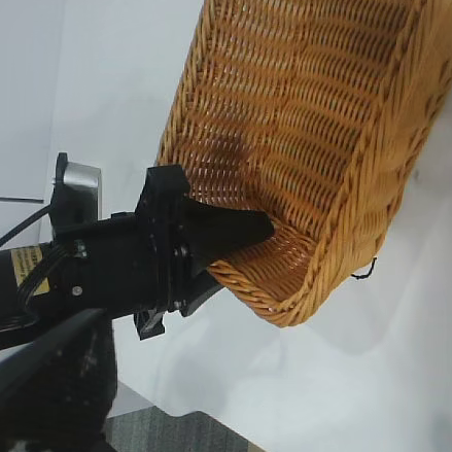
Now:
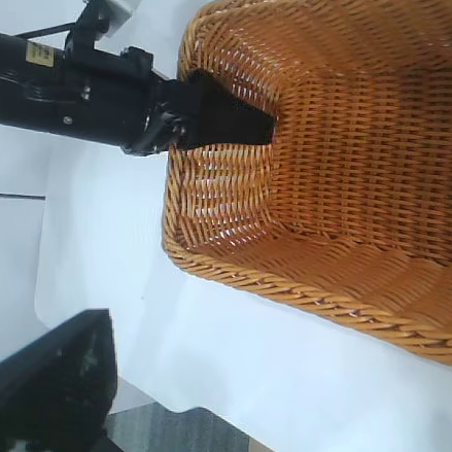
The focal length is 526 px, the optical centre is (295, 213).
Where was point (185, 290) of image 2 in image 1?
hidden
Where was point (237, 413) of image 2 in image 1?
[236, 417]
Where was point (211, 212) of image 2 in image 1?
hidden
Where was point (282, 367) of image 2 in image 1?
[281, 371]
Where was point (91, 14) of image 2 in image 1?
moved
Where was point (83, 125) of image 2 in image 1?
moved
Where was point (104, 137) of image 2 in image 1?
moved
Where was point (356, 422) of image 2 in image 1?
[355, 426]
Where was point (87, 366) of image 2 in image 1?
on the gripper
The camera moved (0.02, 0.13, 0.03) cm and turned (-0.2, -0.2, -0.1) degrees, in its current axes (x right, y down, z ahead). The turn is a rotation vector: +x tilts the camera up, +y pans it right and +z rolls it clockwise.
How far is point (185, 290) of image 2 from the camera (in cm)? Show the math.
In image 1: hidden, so can't triangulate
Estimated depth ≈ 53.6 cm
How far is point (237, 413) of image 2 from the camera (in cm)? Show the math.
In image 1: (236, 417)
Lens distortion: small
Without the rotation = (236, 417) rotated by (0.2, 0.2, 0.1) degrees = (238, 415)
Parallax in y = 415 - 413 = 2 px, too small to triangulate
Estimated depth ≈ 47.7 cm
